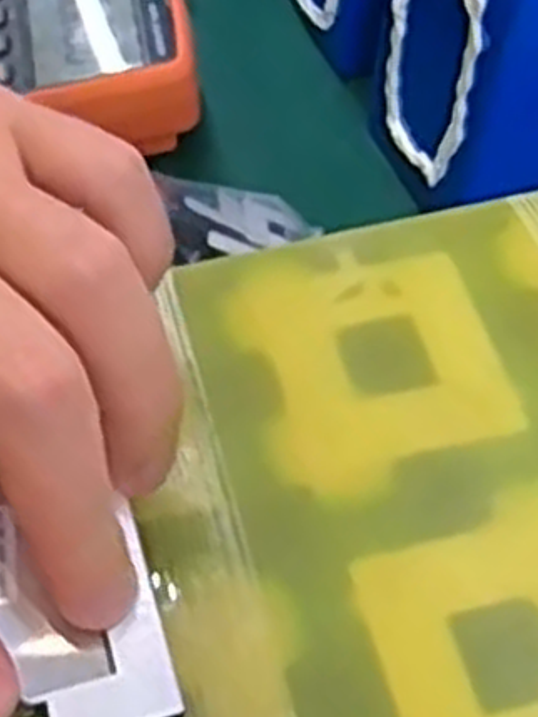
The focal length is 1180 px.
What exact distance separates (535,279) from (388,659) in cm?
9.9

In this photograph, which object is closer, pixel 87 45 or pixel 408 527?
pixel 408 527

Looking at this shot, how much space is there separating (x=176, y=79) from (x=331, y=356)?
0.213 m

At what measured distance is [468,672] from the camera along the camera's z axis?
23.5 centimetres

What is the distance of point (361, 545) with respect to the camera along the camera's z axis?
0.247 meters

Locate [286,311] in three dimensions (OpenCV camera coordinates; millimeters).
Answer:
(4, -11, 275)

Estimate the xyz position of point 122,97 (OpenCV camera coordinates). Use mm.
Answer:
(-56, -101, 445)

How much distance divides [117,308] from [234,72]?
33.4cm

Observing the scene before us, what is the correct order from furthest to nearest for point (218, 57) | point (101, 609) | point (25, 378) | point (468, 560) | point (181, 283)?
point (218, 57) → point (181, 283) → point (468, 560) → point (101, 609) → point (25, 378)

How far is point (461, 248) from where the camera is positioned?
287 mm

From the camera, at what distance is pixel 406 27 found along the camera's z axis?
0.433 meters

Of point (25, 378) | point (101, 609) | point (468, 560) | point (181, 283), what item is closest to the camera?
point (25, 378)

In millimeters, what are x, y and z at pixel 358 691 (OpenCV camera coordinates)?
(16, 62, 232)

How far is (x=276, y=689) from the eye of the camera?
0.757 ft

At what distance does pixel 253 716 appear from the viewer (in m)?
0.228

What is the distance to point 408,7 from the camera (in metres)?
0.425

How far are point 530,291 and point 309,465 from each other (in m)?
0.070

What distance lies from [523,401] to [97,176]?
0.107 meters

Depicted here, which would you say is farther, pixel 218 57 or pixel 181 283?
pixel 218 57

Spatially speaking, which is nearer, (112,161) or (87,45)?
(112,161)

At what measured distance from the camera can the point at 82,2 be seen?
46.3 cm

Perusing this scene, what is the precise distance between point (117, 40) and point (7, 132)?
0.797 ft

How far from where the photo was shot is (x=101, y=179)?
0.742ft
